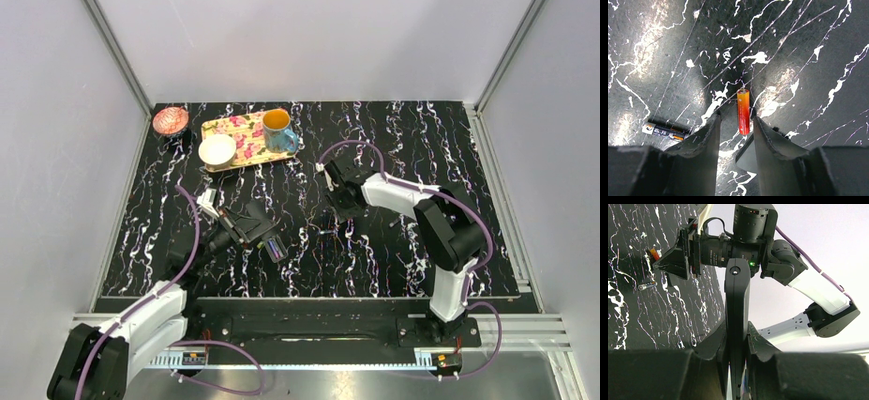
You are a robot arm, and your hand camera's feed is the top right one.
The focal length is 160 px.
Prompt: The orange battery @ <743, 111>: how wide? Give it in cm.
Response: 1.0 cm.

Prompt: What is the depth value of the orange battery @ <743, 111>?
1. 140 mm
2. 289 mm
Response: 1. 140 mm

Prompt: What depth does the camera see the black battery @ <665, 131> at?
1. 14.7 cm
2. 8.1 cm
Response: 1. 14.7 cm

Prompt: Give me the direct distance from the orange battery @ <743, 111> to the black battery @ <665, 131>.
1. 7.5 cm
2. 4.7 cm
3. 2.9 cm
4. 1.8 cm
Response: 1. 7.5 cm

